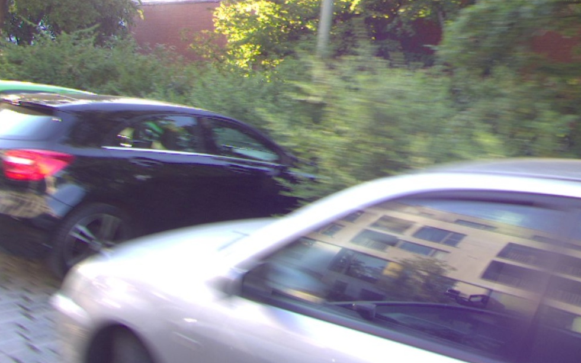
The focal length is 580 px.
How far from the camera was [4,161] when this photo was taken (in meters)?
4.67

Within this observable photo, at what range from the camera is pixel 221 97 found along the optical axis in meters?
10.1

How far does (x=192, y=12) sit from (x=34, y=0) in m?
17.5

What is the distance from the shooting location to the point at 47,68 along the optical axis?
1288 cm

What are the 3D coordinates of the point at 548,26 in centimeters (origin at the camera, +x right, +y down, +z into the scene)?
(244, -141, 517)

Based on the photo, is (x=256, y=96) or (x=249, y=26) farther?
(x=249, y=26)

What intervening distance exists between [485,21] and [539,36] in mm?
937

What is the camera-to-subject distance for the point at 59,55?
45.5 feet

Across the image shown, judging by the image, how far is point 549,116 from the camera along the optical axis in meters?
5.40

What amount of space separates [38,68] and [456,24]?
958 cm

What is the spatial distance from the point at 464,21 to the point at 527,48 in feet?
3.07

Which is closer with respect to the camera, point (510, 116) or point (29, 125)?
point (29, 125)

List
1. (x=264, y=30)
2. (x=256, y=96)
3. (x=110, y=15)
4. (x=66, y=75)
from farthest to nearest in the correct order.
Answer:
(x=110, y=15) > (x=264, y=30) > (x=66, y=75) > (x=256, y=96)

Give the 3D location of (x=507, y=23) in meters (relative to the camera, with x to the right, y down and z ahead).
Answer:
(2.27, -1.59, 5.78)

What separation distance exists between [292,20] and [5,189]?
17.7m

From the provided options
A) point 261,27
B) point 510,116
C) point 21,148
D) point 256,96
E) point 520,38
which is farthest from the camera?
point 261,27

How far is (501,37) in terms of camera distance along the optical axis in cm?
596

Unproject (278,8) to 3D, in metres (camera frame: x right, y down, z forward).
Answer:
(-0.38, -6.32, 22.23)

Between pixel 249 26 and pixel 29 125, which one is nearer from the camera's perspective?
pixel 29 125

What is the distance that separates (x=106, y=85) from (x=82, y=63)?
1.59m

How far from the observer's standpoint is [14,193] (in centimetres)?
461

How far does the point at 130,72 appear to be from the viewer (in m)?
12.8

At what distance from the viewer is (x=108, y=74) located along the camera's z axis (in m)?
13.5
